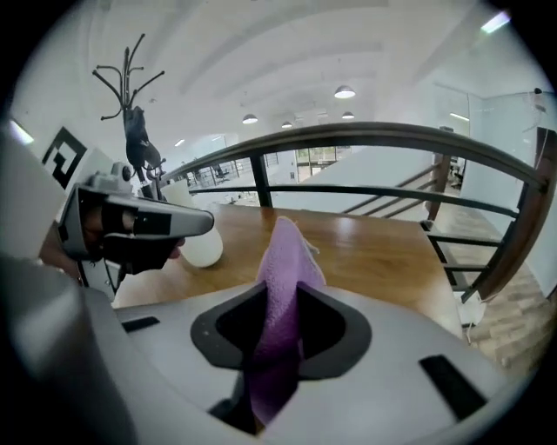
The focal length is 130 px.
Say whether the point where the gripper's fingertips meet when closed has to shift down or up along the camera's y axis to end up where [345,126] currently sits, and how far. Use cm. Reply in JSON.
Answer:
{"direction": "up", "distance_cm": 35.4}

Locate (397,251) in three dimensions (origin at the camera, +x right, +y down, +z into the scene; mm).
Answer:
(265, 74, 239)

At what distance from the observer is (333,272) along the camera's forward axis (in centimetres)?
23.7

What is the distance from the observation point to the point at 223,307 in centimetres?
6.4

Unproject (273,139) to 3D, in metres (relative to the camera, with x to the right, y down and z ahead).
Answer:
(-0.031, -0.318, 0.474)

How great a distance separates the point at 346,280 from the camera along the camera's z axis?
0.216 meters

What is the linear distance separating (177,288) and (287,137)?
0.579 m

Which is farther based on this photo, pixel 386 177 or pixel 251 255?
pixel 386 177

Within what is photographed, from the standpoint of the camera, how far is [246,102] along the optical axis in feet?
12.307

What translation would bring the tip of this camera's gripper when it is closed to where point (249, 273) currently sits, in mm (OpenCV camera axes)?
(-63, 63, 161)

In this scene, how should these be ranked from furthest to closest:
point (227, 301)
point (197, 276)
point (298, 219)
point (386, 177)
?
point (386, 177) > point (298, 219) > point (197, 276) > point (227, 301)

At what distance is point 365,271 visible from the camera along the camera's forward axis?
0.221m

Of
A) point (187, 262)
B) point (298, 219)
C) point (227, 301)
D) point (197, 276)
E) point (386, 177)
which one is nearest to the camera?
point (227, 301)

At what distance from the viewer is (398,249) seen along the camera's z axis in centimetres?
24.5

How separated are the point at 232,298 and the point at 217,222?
499 millimetres

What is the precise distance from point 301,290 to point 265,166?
1.971ft

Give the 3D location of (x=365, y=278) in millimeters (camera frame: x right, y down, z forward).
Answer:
(155, 110, 209)

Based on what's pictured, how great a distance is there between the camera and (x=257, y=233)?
0.402 m

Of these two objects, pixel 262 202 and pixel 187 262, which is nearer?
pixel 187 262

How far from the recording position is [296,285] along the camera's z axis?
9.7 centimetres

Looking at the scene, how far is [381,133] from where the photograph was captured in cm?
30.3

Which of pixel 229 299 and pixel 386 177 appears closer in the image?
pixel 229 299

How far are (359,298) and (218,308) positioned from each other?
0.281 feet

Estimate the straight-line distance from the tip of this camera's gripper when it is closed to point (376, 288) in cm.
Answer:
20.3

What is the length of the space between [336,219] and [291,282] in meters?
0.351

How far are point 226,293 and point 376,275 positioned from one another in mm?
259

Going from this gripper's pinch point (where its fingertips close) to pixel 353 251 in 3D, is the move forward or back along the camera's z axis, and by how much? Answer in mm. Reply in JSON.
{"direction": "forward", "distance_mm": 166}
